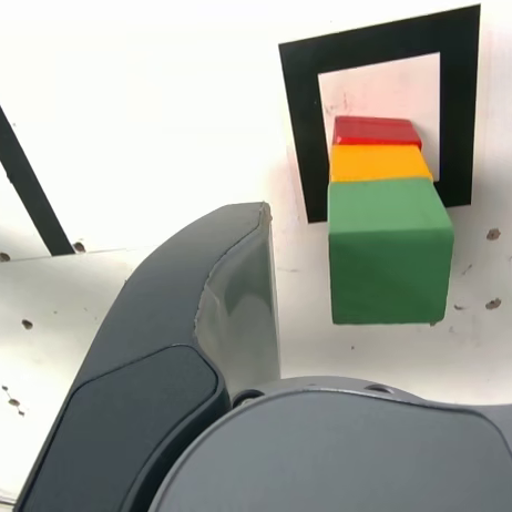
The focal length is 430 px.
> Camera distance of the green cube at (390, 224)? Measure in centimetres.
Looks like 14.5 cm.
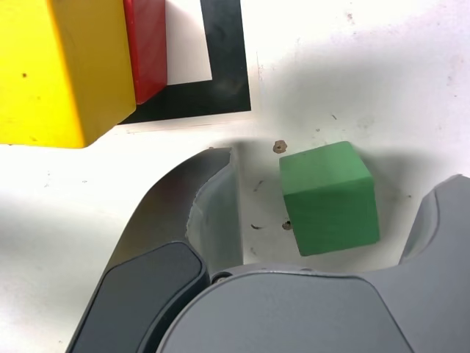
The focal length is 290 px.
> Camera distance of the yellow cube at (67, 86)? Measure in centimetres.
Looks like 7.4 cm.
